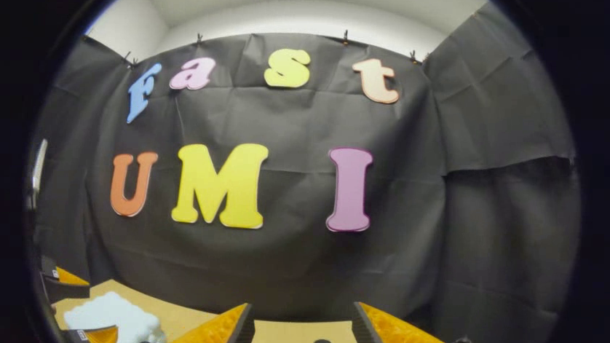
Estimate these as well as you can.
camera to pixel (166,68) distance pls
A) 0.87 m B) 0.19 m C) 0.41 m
A) 0.87 m
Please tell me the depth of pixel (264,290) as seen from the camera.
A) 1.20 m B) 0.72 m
B) 0.72 m
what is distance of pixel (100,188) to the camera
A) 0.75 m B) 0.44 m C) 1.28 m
A) 0.75 m
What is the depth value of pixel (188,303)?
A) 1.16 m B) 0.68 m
B) 0.68 m
